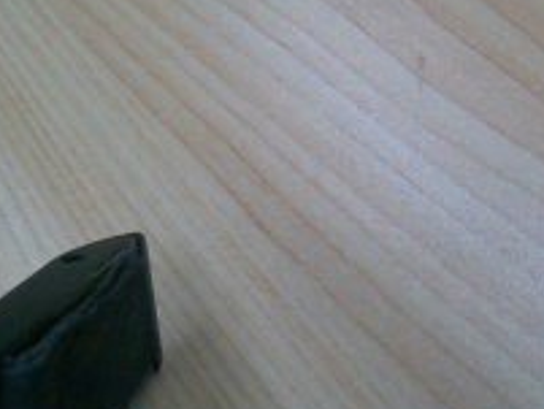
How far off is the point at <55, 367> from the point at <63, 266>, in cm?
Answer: 1.8 cm
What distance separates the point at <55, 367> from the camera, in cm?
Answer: 6.7 cm
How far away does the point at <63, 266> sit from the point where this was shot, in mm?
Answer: 82 mm
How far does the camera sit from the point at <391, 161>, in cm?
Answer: 11.4 cm
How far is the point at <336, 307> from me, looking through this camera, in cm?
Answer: 10.2 cm
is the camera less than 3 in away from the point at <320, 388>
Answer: No
